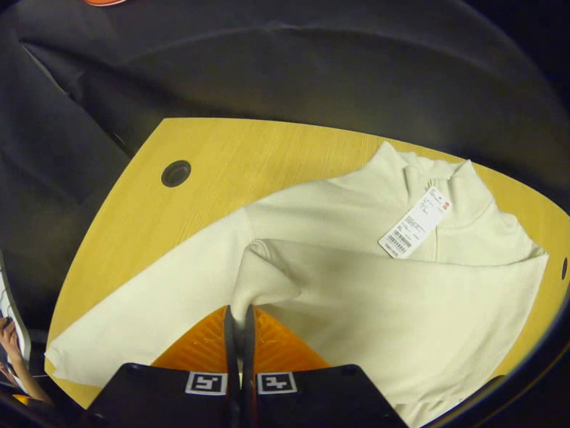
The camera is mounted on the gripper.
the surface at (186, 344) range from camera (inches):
3.4
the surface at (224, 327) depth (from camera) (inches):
4.3
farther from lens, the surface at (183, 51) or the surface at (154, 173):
surface at (154, 173)
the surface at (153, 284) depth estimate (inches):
9.8
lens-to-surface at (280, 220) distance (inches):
11.1
